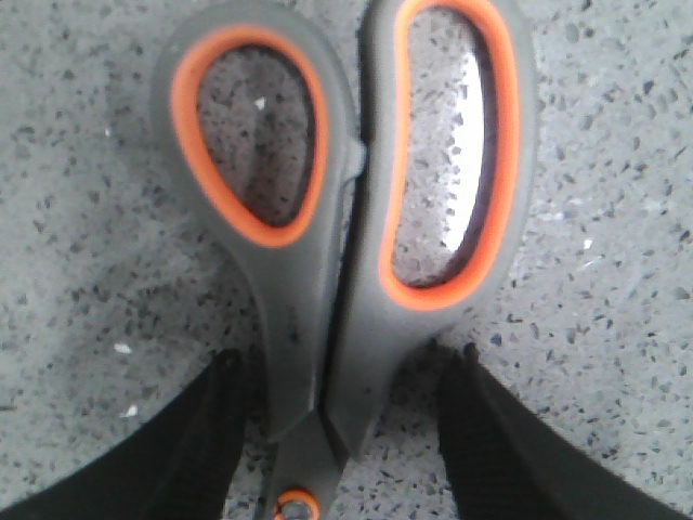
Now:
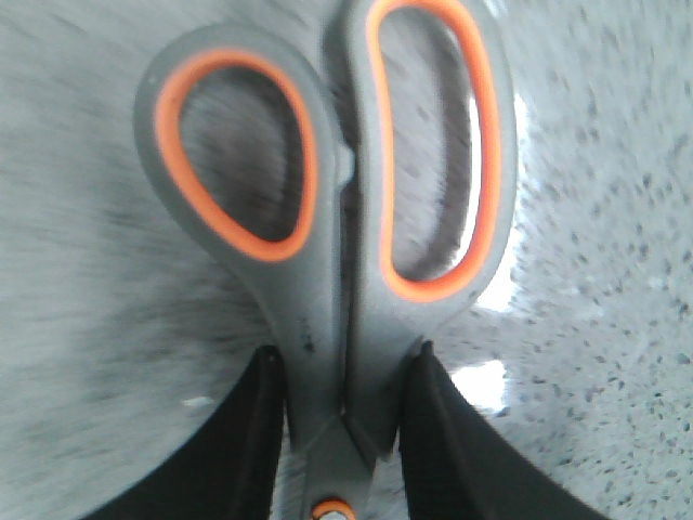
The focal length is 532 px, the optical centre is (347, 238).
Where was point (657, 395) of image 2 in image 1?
[651, 336]
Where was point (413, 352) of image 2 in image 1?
moved
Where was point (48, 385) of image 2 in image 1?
out of view
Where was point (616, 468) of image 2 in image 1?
[602, 417]
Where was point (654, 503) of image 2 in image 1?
[644, 455]
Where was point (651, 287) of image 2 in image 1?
[649, 212]
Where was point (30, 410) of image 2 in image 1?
out of view
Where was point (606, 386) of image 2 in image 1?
[593, 326]
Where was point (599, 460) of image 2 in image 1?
[582, 409]
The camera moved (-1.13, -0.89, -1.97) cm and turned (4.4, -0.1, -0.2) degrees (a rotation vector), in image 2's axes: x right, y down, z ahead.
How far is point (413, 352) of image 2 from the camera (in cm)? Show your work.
Match in image 1: it moved, so can't triangulate
Estimated depth ≈ 10.9 cm
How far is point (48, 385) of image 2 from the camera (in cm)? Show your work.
Match in image 1: out of view, so can't triangulate
Estimated depth ≈ 14.5 cm
